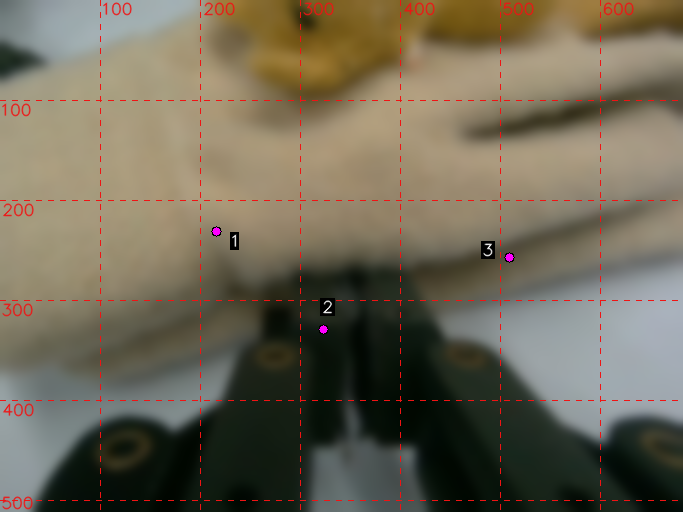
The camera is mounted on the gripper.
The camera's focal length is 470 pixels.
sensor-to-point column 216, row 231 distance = 3.3 in.
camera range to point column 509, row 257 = 4.1 in.
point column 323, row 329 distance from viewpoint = 3.0 in.
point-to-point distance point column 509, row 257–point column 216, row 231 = 2.4 in.
